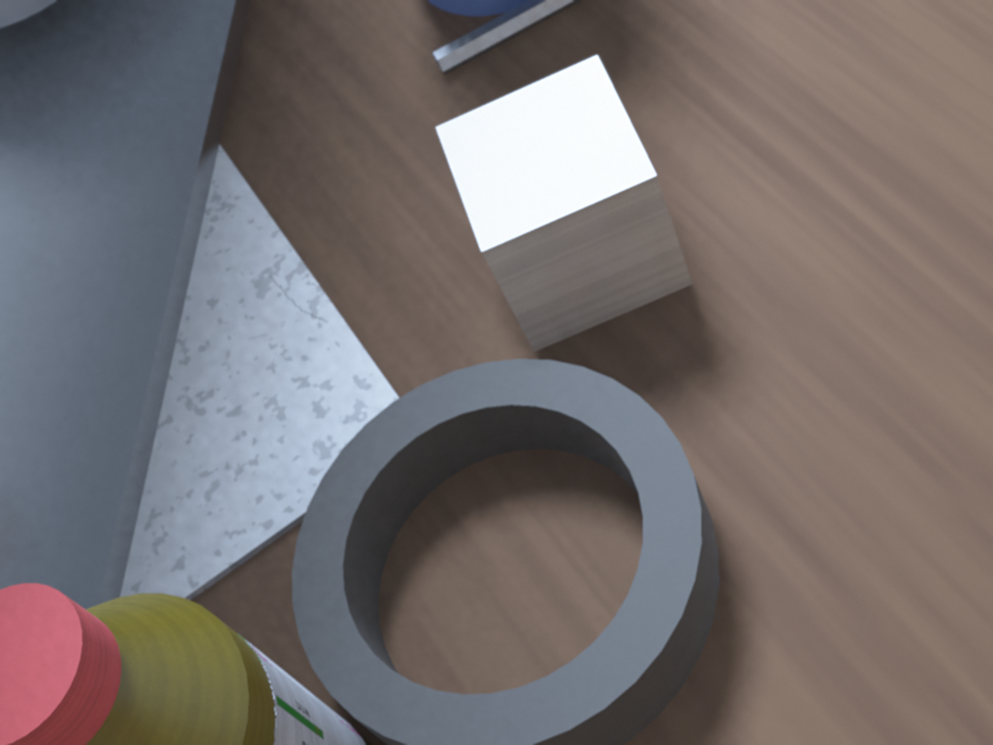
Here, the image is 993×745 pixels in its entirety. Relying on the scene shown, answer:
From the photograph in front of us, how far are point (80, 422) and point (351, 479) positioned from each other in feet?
0.341

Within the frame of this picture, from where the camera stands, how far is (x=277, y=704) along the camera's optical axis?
0.910ft

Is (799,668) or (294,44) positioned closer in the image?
(799,668)

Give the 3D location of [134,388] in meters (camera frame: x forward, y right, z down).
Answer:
(0.413, -0.108, 0.005)

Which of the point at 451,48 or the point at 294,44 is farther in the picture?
the point at 294,44

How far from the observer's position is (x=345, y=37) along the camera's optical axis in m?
0.486

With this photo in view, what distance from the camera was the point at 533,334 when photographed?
384 millimetres

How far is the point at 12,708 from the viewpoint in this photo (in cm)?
23.5

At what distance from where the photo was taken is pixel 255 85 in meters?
0.487

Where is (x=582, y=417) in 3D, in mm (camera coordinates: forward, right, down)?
(346, 21, 11)

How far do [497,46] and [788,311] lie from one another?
5.86 inches

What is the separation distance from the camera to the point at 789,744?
312 mm

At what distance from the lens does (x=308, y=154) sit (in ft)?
1.510

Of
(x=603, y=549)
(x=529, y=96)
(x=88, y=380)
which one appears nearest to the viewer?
(x=603, y=549)

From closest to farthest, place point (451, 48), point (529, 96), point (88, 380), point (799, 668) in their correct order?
point (799, 668)
point (529, 96)
point (88, 380)
point (451, 48)

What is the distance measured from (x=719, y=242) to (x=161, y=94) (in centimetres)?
20.9

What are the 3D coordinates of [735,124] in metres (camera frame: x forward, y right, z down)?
(0.411, 0.071, -0.073)

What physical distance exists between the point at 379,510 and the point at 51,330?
0.464ft

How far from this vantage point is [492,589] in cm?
35.5

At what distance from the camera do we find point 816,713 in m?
0.314

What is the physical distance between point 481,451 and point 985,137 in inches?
6.42

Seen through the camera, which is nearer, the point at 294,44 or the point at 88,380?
the point at 88,380

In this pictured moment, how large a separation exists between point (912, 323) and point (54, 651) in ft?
0.745
